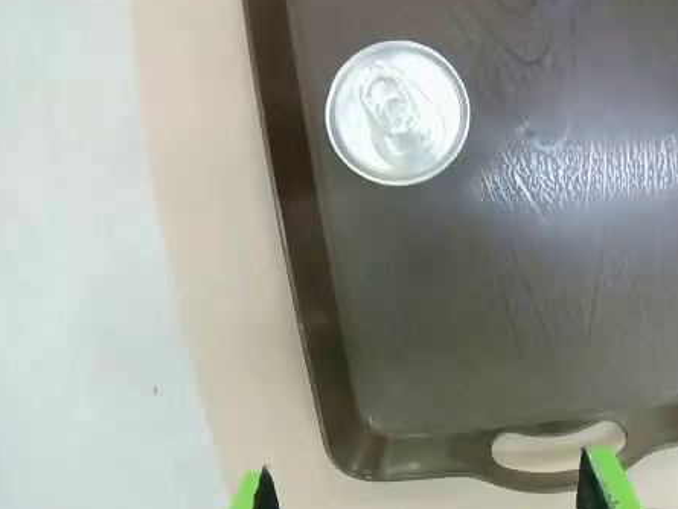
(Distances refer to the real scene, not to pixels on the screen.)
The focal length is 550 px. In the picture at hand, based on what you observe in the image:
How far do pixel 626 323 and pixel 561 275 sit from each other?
2.05 inches

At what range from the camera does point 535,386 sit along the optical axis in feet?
1.03

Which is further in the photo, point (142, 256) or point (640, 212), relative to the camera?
point (142, 256)

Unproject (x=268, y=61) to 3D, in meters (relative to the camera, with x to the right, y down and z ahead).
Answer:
(-0.042, -0.112, 0.305)

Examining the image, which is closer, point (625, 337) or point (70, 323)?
point (625, 337)

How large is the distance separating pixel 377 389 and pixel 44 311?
26.8 cm

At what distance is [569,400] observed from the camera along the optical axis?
311 mm

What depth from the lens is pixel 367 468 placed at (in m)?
0.33

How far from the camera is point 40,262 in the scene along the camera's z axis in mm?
388

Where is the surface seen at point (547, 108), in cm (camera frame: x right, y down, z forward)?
(11.5, -8.5, 28.9)

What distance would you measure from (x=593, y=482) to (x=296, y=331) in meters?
0.25

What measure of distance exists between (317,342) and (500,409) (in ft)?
0.40

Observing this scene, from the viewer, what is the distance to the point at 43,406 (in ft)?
1.35

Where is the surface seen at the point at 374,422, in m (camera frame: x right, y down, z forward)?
(0.022, 0.108, 0.341)

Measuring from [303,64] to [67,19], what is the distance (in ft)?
0.64

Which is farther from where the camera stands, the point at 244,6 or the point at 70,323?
the point at 70,323

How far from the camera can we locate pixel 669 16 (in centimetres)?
26.3

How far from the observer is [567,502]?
12.81 inches

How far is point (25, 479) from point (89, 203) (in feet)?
0.92

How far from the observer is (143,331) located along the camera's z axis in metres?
0.37

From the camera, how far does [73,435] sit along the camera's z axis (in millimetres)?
409
